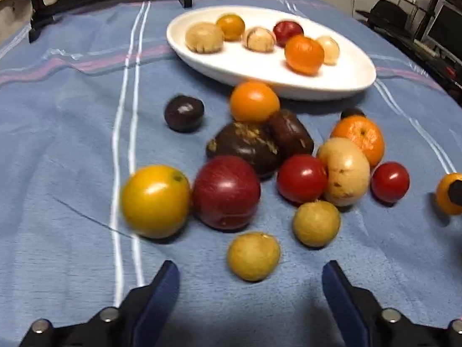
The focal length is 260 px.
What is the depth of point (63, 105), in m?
0.177
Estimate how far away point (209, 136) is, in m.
0.192
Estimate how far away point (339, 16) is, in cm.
47.1
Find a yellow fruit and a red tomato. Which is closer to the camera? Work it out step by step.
Yellow fruit: at (155, 196), depth: about 11.6 cm
Red tomato: at (302, 175), depth: about 14.9 cm
Comparison: 11.6 < 14.9
Answer: yellow fruit
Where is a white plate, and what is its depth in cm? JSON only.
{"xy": [232, 73], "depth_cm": 19.2}
